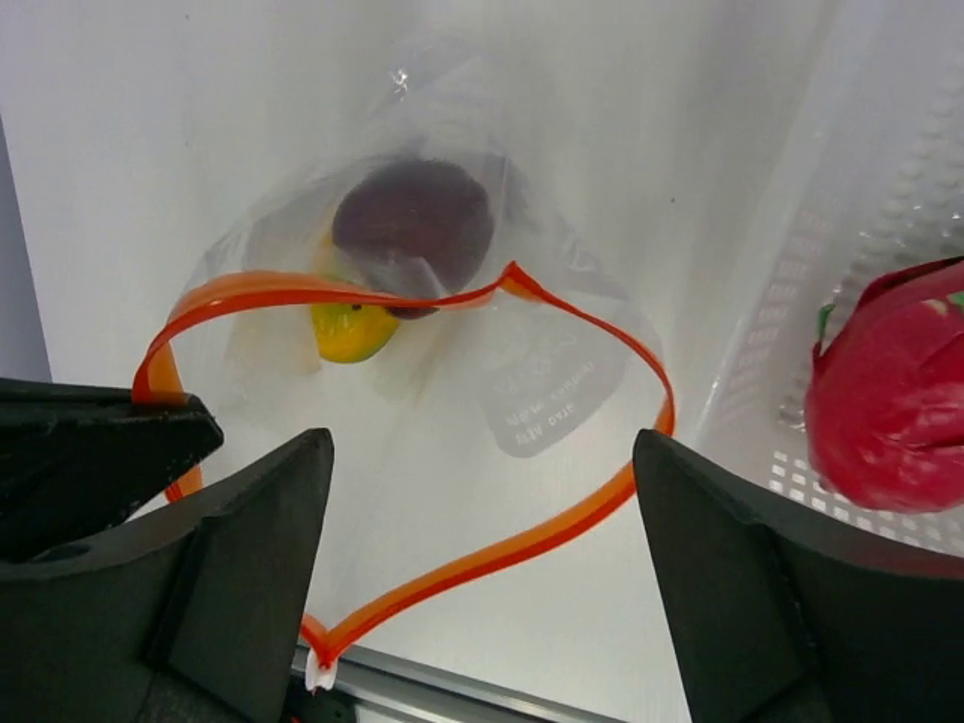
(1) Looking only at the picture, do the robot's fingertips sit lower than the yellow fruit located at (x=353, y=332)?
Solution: Yes.
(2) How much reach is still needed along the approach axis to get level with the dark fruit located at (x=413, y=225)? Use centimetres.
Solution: 24.0 cm.
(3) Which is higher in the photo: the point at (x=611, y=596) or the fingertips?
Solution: The fingertips.
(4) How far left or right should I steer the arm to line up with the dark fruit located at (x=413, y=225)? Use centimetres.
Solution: 4.6 cm left.
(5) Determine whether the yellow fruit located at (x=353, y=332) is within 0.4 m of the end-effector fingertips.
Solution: Yes.
